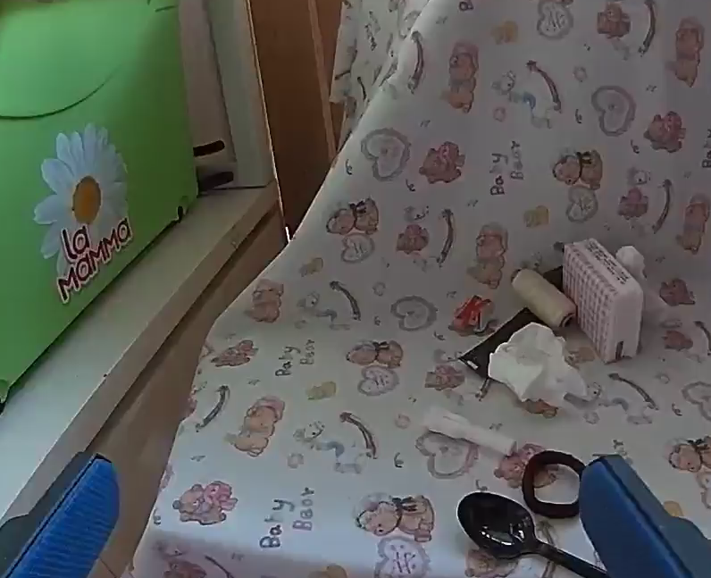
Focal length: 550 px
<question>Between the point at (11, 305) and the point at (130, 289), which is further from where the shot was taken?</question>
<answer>the point at (130, 289)</answer>
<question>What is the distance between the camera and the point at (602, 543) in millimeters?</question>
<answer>89 millimeters</answer>
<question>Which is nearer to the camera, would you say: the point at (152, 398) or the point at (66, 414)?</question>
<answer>the point at (66, 414)</answer>
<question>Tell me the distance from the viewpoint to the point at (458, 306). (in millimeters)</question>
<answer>391 millimeters</answer>
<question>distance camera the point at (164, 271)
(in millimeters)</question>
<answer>442 millimeters</answer>
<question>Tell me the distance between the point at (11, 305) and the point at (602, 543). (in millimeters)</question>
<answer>341 millimeters</answer>
